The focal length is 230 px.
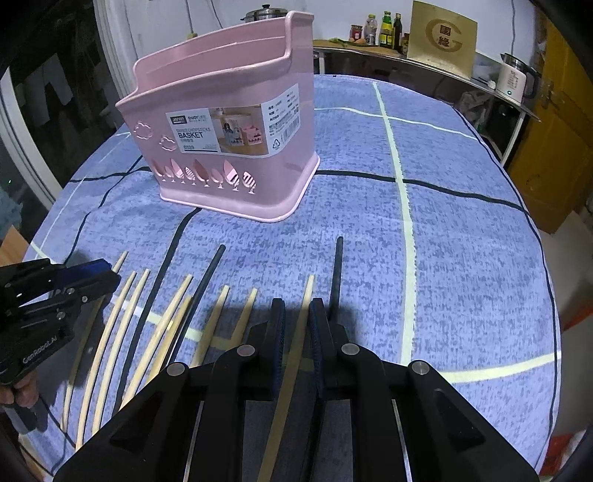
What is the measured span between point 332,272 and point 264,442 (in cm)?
10.8

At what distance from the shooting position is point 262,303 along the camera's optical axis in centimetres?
13.0

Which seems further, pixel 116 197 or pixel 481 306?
pixel 116 197

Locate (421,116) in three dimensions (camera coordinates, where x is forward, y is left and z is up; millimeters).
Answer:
(266, -194, 203)

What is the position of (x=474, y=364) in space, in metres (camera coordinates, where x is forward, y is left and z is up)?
(0.092, -0.109, -0.070)

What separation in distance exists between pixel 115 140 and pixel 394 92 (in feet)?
1.908

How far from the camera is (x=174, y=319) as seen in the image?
0.418ft

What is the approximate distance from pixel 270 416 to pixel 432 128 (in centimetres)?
36.2

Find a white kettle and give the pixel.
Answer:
(513,79)

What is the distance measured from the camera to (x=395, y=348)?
108 millimetres

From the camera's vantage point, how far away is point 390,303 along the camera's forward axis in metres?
0.123

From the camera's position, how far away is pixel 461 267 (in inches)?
5.05

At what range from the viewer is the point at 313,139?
18.1cm

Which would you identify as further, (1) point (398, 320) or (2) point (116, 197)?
(2) point (116, 197)

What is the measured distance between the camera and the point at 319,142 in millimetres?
221

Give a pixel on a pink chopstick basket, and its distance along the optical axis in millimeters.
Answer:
(230,148), 125 millimeters

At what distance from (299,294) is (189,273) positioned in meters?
0.078

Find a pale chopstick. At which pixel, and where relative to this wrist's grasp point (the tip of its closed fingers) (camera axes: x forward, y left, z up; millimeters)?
(307, 292), offset (2, -6, 11)

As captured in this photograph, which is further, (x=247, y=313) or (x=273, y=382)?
(x=247, y=313)

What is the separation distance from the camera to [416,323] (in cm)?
11.4
